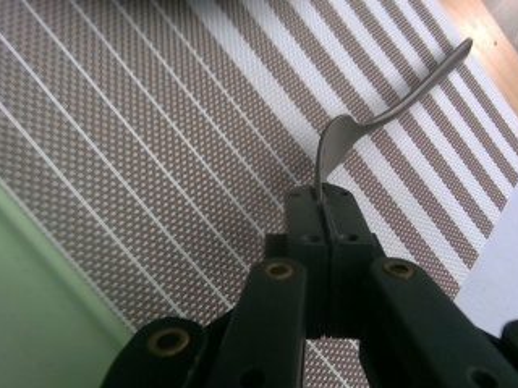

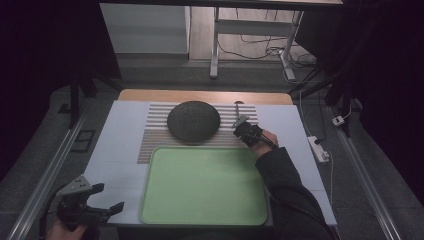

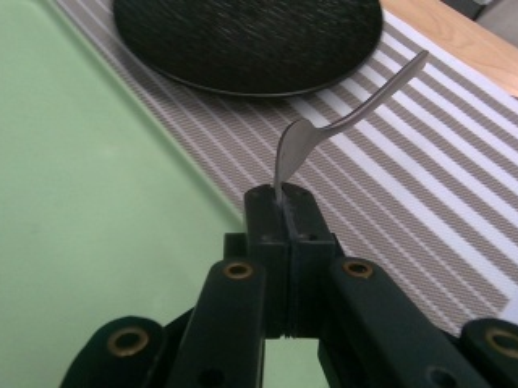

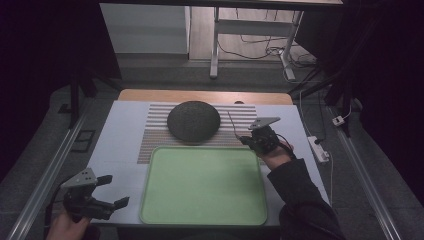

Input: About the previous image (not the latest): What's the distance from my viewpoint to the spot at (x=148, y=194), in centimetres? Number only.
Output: 20
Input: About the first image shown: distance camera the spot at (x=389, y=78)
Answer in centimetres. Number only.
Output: 17
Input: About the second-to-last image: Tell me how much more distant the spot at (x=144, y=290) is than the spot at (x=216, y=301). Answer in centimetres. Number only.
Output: 11
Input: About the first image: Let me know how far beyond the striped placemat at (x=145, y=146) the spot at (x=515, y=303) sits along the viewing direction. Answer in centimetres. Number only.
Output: 5
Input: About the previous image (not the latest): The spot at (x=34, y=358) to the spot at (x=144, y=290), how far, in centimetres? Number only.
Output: 6
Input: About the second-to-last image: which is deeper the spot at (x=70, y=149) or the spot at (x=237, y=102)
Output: spot at (x=237, y=102)
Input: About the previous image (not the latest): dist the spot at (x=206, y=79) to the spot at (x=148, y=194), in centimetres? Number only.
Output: 9
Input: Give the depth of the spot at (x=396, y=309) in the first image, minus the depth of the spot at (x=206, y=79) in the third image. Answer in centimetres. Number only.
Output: -17
